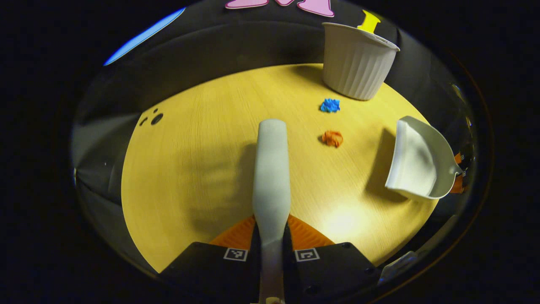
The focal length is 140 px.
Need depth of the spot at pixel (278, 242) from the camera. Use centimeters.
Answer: roughly 8.9 centimeters
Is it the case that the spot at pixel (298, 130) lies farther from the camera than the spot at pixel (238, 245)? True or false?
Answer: true
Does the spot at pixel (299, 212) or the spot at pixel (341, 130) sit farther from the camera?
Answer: the spot at pixel (341, 130)
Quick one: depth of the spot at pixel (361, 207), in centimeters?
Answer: roughly 16.2 centimeters
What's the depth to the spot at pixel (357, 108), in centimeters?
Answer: roughly 26.7 centimeters
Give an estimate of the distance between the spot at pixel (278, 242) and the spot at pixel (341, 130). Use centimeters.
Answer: roughly 24.0 centimeters
